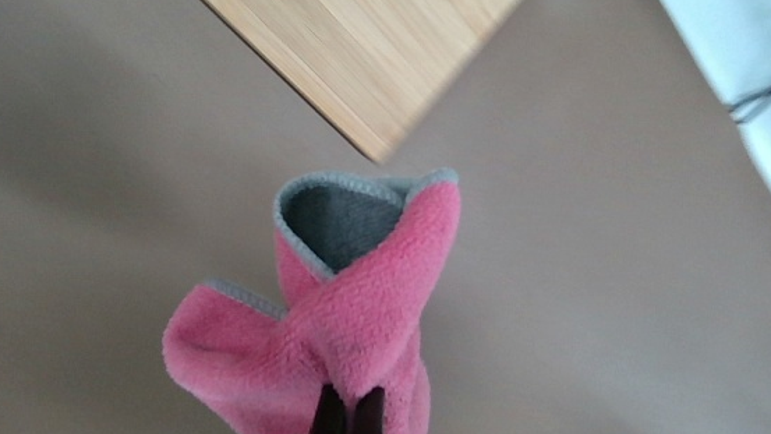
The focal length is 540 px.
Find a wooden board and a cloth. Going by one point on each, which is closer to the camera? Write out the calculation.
Wooden board: pixel (371, 24), depth ≈ 47.0 cm
Cloth: pixel (364, 338), depth ≈ 14.6 cm
Compare the depths: 14.6 < 47.0
Closer: cloth
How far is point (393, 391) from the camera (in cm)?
15.3
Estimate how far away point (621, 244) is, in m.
0.687
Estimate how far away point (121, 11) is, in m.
0.403
